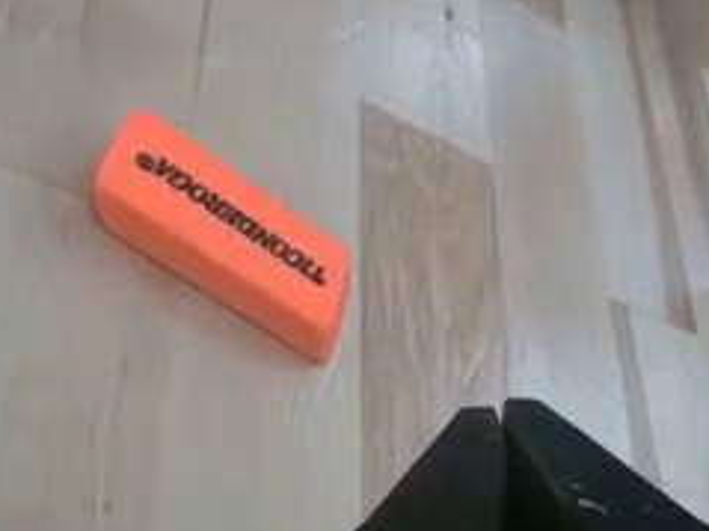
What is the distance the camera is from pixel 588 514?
0.07 meters

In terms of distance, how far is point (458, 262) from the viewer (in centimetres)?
23.6

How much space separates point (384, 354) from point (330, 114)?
6.1 centimetres

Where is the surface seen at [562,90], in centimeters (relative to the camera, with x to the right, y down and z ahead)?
(6.7, -5.6, 30.5)

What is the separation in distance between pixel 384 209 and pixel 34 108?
0.270ft

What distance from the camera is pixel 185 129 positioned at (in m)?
0.20

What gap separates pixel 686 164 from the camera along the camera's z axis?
339 mm

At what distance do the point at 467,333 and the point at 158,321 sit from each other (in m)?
0.08

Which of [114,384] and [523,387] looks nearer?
[114,384]

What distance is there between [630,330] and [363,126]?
10.0 cm

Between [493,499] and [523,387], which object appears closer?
[493,499]

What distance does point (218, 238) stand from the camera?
0.587ft

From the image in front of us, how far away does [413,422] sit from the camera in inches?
8.04

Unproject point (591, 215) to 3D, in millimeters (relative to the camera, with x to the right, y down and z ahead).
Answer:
(72, -15, 286)

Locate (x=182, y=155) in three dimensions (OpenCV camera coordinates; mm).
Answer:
(-32, -20, 182)

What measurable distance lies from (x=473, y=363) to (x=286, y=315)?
58 millimetres

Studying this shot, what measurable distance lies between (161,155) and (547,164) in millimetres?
138

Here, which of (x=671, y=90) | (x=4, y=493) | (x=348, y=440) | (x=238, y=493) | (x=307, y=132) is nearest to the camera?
(x=4, y=493)

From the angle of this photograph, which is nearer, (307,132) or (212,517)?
(212,517)

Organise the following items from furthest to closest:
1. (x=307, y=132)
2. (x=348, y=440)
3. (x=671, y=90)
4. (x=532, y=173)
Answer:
(x=671, y=90), (x=532, y=173), (x=307, y=132), (x=348, y=440)

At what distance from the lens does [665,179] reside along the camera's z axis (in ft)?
1.06

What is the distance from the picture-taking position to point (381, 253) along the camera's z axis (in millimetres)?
221

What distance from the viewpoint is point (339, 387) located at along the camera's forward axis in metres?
0.20
